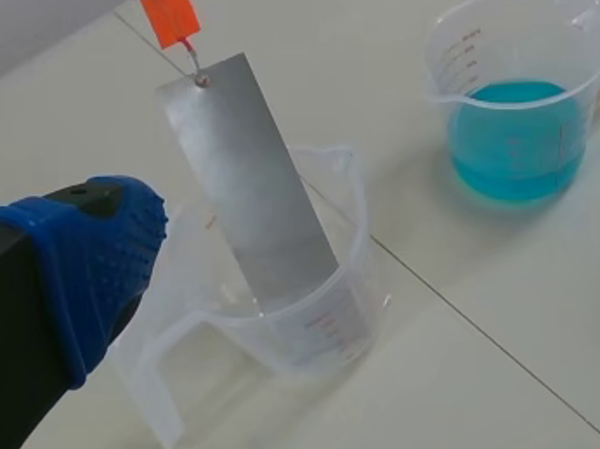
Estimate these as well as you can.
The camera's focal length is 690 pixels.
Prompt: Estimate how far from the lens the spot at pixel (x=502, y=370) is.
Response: The camera is 12.8 inches from the spot at pixel (x=502, y=370).

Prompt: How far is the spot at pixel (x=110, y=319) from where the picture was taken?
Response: The camera is 4.2 inches from the spot at pixel (x=110, y=319).

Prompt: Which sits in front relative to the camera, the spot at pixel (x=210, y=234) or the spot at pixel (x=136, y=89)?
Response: The spot at pixel (x=210, y=234) is in front.

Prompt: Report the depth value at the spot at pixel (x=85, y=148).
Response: Somewhere near 20.0 inches.

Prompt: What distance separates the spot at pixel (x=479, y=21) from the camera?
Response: Estimated at 14.7 inches.

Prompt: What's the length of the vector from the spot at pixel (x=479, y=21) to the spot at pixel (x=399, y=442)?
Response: Roughly 9.0 inches in a straight line.

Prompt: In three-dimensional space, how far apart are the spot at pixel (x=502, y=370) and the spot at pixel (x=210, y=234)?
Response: Approximately 6.1 inches.

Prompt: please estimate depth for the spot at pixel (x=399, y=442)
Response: Close to 12.5 inches.

